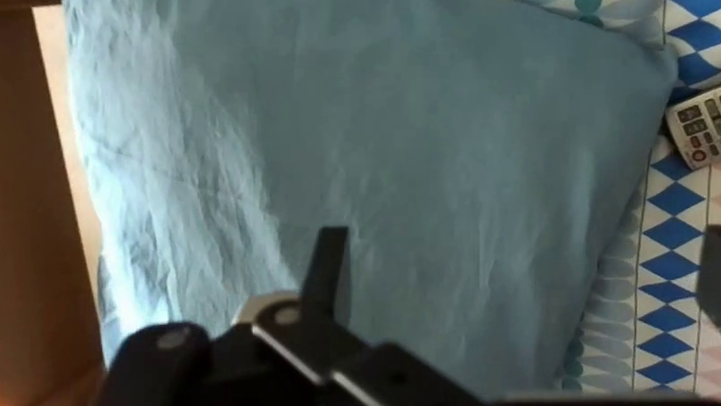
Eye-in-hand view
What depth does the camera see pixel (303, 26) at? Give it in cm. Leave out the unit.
45.2

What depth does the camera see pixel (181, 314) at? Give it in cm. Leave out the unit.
58.1

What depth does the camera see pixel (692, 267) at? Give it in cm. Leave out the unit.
44.2

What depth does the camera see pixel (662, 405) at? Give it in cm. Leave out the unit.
9.4

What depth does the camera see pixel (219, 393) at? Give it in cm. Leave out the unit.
11.4

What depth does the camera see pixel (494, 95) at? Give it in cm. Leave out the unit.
41.8

